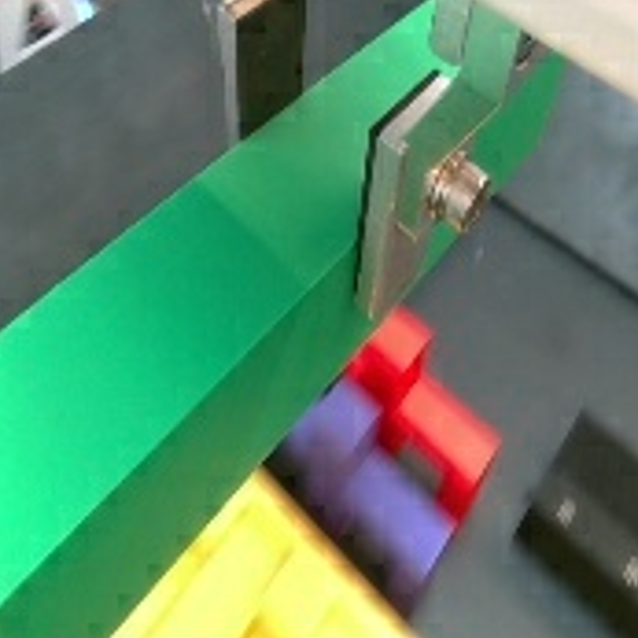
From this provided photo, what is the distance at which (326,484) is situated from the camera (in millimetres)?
373

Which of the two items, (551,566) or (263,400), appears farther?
(551,566)

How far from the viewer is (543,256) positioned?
1.871 feet

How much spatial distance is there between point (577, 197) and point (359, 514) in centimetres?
35.2

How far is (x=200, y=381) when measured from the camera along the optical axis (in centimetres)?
12.1

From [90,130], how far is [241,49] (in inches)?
13.36

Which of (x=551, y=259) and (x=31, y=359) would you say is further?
(x=551, y=259)

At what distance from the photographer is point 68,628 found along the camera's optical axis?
115mm

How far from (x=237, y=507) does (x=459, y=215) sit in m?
0.28

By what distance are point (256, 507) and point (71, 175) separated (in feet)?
0.78

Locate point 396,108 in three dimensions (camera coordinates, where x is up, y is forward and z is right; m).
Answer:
(0.035, 0.129, 0.017)

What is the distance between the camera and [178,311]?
12.9 centimetres

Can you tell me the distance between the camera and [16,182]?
40.9cm

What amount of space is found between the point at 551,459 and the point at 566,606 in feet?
0.29

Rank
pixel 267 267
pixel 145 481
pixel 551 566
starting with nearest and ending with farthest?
1. pixel 145 481
2. pixel 267 267
3. pixel 551 566

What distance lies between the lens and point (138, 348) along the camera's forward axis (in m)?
0.12

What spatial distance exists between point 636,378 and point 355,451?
291 mm

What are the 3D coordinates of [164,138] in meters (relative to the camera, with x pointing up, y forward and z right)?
(0.114, 0.480, -0.130)

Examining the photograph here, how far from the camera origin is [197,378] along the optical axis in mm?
122

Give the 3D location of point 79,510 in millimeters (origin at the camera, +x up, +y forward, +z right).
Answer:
(-27, 104, -44)

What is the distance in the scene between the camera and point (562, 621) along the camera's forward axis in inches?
15.80

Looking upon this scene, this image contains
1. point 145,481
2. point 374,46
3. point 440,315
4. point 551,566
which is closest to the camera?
point 145,481

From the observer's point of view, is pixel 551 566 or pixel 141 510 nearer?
pixel 141 510
